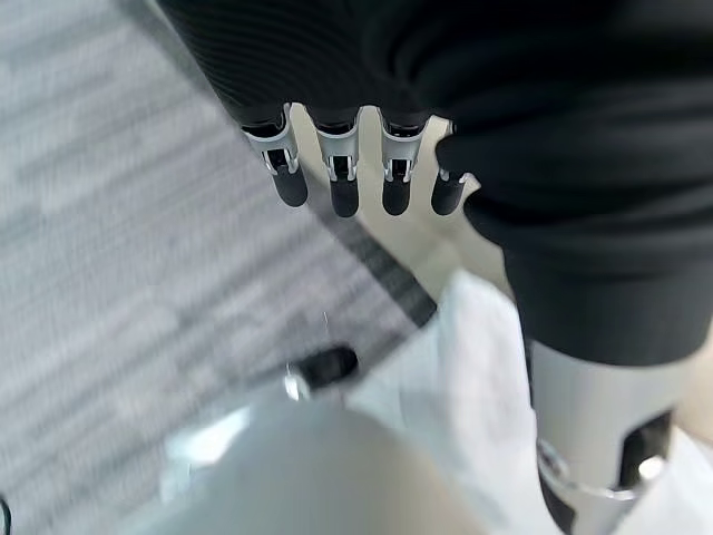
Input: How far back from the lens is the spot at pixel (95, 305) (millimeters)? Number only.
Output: 545
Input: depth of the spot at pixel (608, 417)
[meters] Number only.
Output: 0.066
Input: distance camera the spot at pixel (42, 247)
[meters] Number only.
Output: 0.558
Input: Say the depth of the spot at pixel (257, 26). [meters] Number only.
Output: 0.067
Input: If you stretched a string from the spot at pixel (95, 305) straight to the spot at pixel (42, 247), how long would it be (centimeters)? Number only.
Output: 13.3
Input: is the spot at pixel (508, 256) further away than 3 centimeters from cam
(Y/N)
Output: Y
